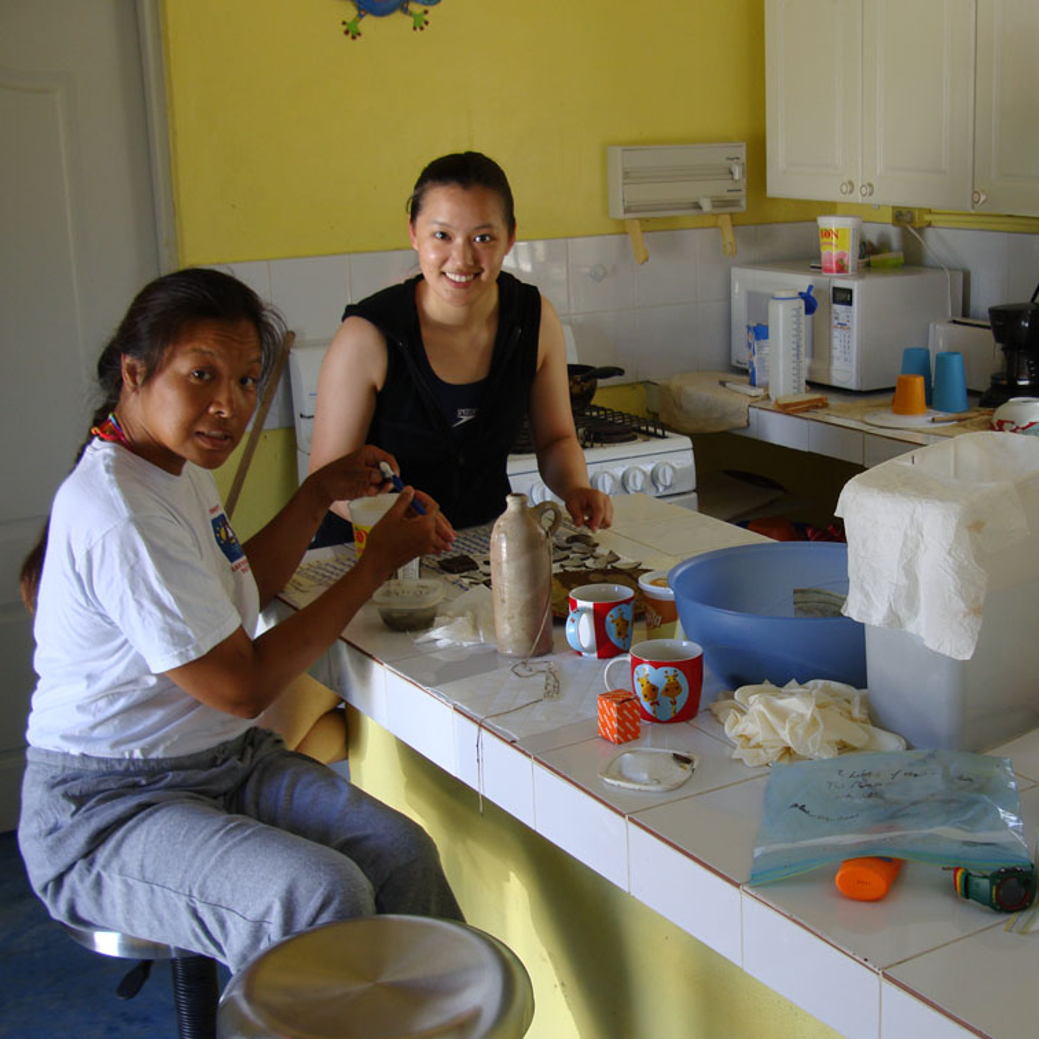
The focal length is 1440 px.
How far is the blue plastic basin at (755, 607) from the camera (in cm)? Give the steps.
Edges: (680, 625), (863, 625)
Physical span ≈ 23.6 cm
Span in pixels = 863 − 680 = 183 px
Distance = focal length × physical span / span in pixels = 1440 × 23.6 / 183 = 185.7 cm
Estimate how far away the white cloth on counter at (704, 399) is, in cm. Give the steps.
Edges: (658, 405), (750, 399)
Physical span ≈ 27.6 cm
Span in pixels = √((750 − 658)² + (405 − 399)²) = 92 px
Distance = focal length × physical span / span in pixels = 1440 × 27.6 / 92 = 432.0 cm
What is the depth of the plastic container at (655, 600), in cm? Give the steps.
Edges: (651, 570), (665, 636)
Physical span ≈ 10.1 cm
Span in pixels = √((665 − 651)² + (636 − 570)²) = 67 px
Distance = focal length × physical span / span in pixels = 1440 × 10.1 / 67 = 217.1 cm
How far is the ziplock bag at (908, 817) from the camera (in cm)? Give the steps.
Edges: (758, 824), (1020, 808)
Physical span ≈ 27.5 cm
Span in pixels = √((1020 − 758)² + (824 − 808)²) = 262 px
Distance = focal length × physical span / span in pixels = 1440 × 27.5 / 262 = 151.1 cm
